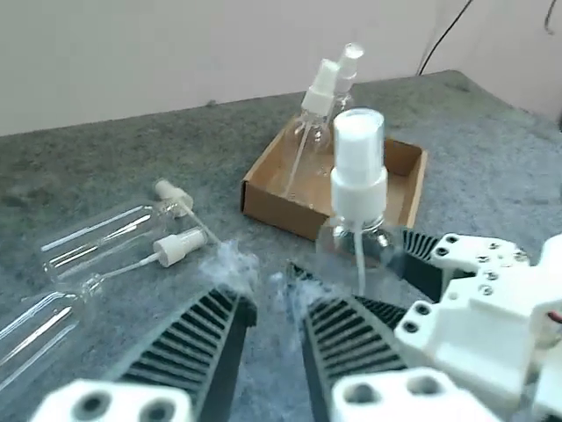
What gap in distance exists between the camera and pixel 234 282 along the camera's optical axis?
0.12 meters

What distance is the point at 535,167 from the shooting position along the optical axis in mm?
489

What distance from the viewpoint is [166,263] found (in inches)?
12.80

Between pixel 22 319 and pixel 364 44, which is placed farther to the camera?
pixel 364 44

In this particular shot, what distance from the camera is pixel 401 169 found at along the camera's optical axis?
0.46 metres

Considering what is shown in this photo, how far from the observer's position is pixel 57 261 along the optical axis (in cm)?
32.9

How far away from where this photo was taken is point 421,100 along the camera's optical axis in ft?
1.94

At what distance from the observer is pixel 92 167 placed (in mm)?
419

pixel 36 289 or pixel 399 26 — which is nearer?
pixel 36 289

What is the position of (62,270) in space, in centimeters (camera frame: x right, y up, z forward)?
(-17.8, -4.9, 32.3)

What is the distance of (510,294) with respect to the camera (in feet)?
0.44

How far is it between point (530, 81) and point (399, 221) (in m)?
0.77

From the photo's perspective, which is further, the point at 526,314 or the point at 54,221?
the point at 54,221

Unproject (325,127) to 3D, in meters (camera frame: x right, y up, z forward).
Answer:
(0.038, 0.071, 0.342)

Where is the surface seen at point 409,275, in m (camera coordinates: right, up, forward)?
(0.063, -0.032, 0.194)

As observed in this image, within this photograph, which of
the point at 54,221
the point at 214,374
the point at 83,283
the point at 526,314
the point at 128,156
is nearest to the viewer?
the point at 214,374

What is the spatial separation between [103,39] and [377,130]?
1.292 feet

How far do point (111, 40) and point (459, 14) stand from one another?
55.5 centimetres

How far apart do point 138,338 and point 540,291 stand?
25.3cm

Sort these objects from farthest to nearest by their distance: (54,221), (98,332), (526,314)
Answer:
(54,221), (98,332), (526,314)

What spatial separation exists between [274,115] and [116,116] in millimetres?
197

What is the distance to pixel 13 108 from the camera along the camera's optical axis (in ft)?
1.39

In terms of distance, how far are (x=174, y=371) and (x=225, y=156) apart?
37.8 cm
